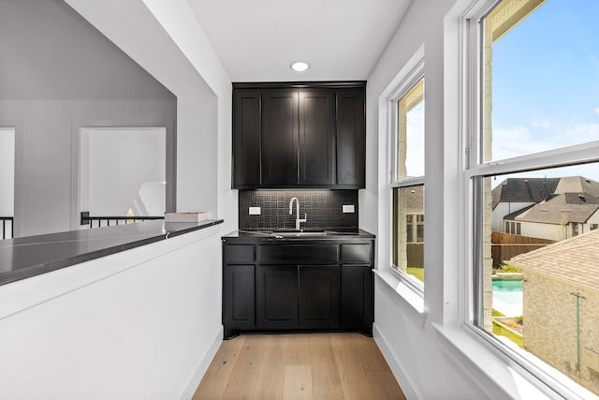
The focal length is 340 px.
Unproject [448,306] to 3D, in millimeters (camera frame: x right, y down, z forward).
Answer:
(746, 533, 1702)

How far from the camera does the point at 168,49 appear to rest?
202 cm

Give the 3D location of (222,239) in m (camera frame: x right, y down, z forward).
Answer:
(-0.73, 0.37, 3.20)

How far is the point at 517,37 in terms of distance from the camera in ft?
4.31

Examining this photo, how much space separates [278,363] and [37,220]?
3029 millimetres

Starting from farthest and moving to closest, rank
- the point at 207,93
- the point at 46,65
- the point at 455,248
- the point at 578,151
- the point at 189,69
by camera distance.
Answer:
the point at 46,65
the point at 207,93
the point at 189,69
the point at 455,248
the point at 578,151

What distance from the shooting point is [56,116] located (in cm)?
369

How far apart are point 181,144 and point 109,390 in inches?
83.9

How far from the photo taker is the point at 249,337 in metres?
3.25

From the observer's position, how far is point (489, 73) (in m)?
1.51

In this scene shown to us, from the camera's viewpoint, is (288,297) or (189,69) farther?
(288,297)

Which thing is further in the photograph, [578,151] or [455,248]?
[455,248]

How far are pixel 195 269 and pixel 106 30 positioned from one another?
1.53 meters

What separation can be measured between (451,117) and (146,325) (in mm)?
1777

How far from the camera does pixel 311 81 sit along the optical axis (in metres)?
3.56

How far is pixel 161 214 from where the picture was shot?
6.62 meters

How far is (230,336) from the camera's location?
3230 millimetres

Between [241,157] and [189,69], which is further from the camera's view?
[241,157]

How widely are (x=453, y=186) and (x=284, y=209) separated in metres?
2.43

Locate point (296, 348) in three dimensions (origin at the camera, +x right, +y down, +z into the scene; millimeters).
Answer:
(-29, 1300, 2977)

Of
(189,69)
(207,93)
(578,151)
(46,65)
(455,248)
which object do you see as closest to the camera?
(578,151)

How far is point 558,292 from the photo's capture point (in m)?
1.10

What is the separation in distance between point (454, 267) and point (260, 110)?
8.38ft
